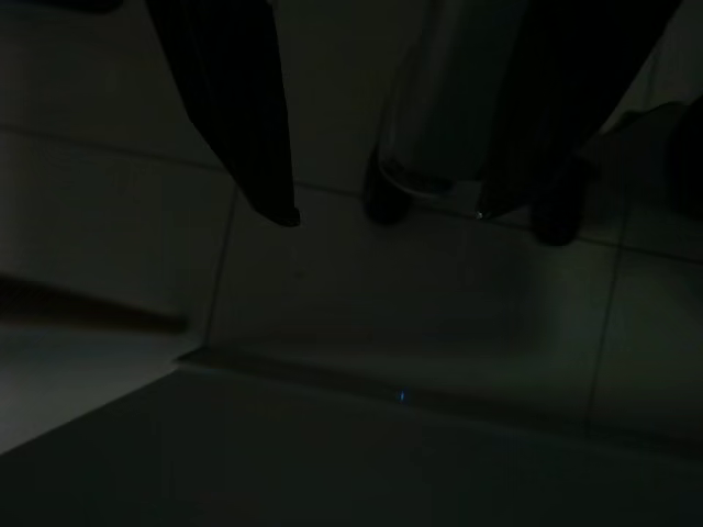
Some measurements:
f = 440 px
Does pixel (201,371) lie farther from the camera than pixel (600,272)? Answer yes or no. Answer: No.
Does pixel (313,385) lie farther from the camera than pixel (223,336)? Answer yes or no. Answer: No.
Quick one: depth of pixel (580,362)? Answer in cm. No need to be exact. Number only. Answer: 61
